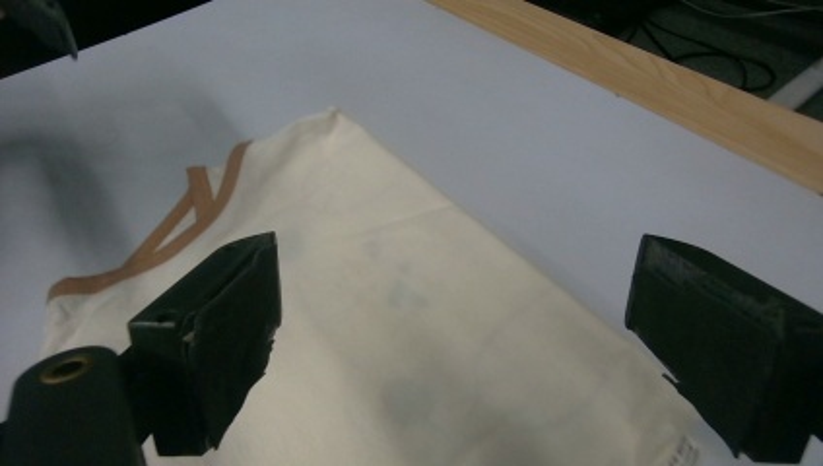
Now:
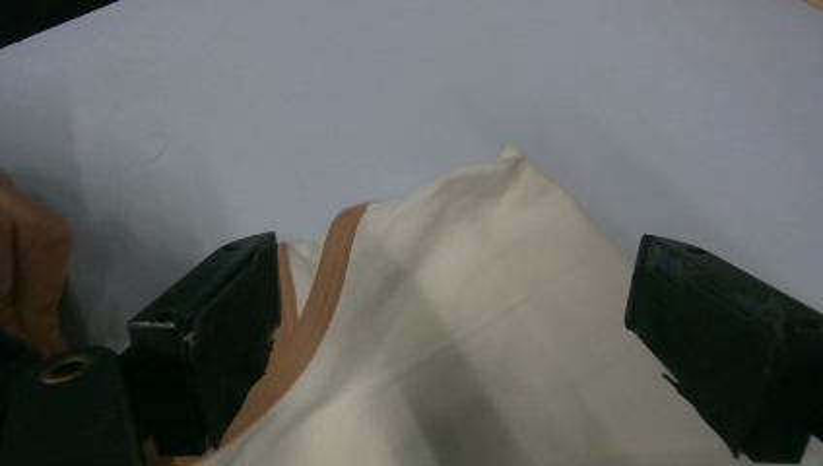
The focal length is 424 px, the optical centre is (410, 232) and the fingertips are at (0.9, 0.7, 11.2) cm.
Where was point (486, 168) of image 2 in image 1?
[317, 116]
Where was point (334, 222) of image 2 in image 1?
[232, 152]
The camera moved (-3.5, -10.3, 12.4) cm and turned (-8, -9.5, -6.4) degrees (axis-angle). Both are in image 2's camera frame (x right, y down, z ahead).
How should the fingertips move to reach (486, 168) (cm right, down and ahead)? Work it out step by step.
In image 1: (317, 116)
Lens distortion: small
Without the rotation = (317, 116) rotated by (8, 9.5, 6.4) degrees = (403, 46)
Disparity in y = 46 - 168 = -122 px
Pixels from centre = 46 - 232 = -186 px
Depth = (focal length * move down - pixels from centre * move ahead) / disparity = (424 * (-10.3) - (-186) * 12.4) / (-122) = (-4367.2 - (-2306.4)) / (-122) = -2060.8 / (-122) = 16.9 cm
Right of the camera = (x - centre x) * depth / focal length = (486 - 410) * 16.9 / 424 = 3.0 cm
Down from the camera = (y - centre y) * depth / focal length = (168 - 232) * 16.9 / 424 = -2.6 cm
From the fingertips = (right, down, depth) - fingertips = (3.0, -2.6, 16.9) - (0.9, 0.7, 11.2) = (2.1, -3.3, 5.7) cm
Is that point where the fingertips would close? no
